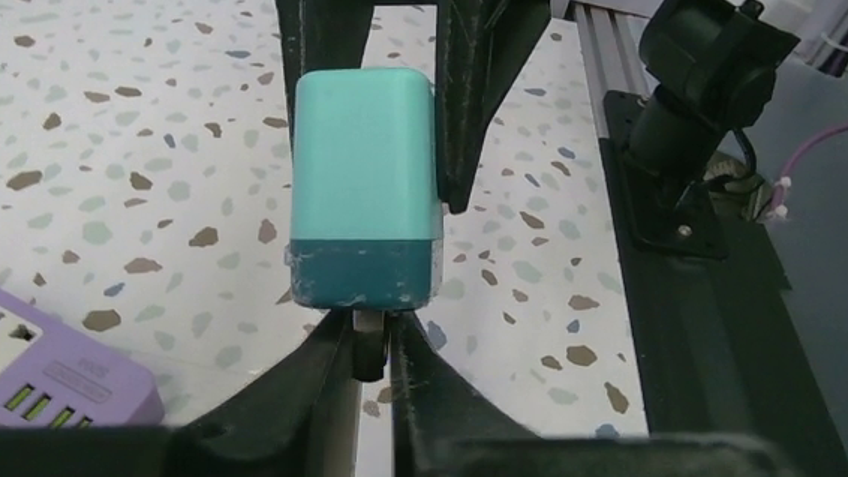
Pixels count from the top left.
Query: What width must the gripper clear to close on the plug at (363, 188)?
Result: The plug at (363, 188): about 0.027 metres.
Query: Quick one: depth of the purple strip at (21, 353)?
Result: Looks like 0.263 metres.
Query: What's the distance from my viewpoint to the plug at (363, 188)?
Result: Close to 0.106 metres.
